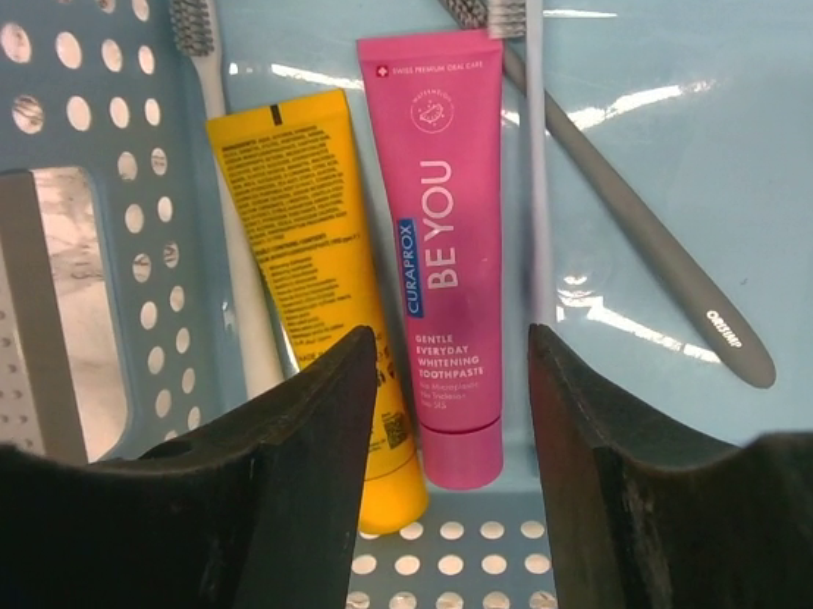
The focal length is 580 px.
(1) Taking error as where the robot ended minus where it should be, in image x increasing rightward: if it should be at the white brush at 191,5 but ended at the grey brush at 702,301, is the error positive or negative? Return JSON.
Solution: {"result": "positive"}
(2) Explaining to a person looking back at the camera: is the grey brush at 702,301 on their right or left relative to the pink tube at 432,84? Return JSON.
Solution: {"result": "left"}
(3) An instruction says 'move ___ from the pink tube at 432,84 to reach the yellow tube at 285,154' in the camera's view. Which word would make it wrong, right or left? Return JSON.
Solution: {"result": "right"}
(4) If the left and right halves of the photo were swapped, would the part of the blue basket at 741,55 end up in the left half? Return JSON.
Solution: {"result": "yes"}
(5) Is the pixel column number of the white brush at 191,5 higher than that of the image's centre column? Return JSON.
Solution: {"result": "no"}
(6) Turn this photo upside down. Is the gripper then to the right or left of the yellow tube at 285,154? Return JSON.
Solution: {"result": "left"}
